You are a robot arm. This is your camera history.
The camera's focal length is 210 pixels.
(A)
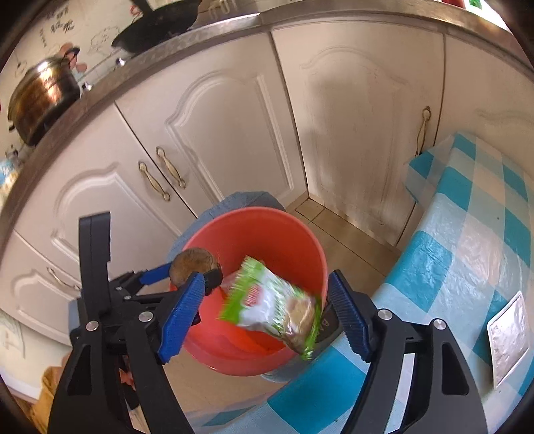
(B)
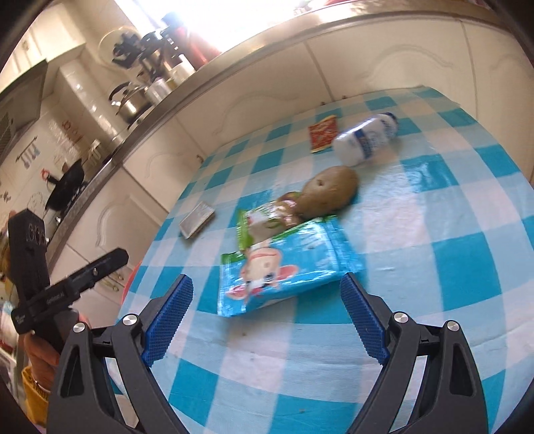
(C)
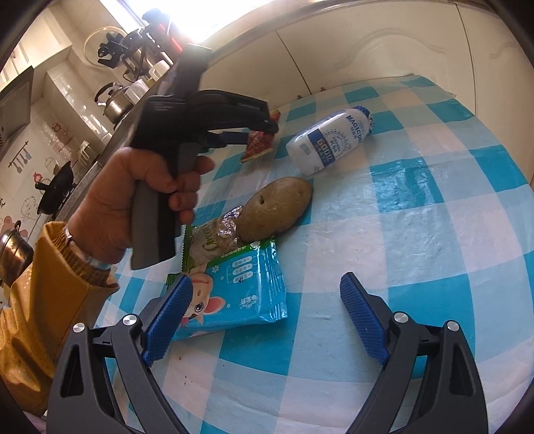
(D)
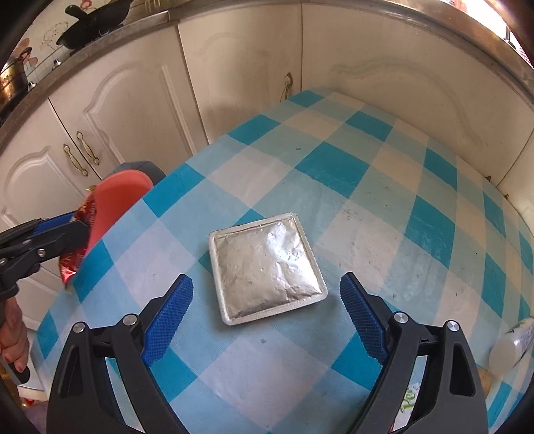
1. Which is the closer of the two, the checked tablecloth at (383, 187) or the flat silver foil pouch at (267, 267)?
Of the checked tablecloth at (383, 187) and the flat silver foil pouch at (267, 267), nearest the camera position is the flat silver foil pouch.
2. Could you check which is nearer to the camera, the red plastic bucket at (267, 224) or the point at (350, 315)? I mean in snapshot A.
Between the red plastic bucket at (267, 224) and the point at (350, 315), the one more in the foreground is the point at (350, 315).
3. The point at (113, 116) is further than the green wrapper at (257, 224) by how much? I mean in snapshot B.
Compared with the green wrapper at (257, 224), the point at (113, 116) is farther from the lens by 0.628 metres.
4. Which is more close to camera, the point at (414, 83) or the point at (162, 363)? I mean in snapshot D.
Weighing the point at (414, 83) against the point at (162, 363) for camera distance, the nearer is the point at (162, 363).
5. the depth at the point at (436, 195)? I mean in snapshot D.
From where the picture was taken, the point at (436, 195) is about 0.161 metres away.
